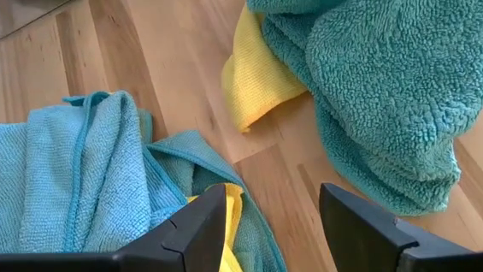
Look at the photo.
<question>To drag the teal towel near (88, 185) toward the middle of the image, which side of it do you hold, right or left?</question>
<answer>right</answer>
<question>Would panning the wrist camera slightly right bring the teal towel near (88, 185) nearer the image centre?</question>
<answer>no</answer>
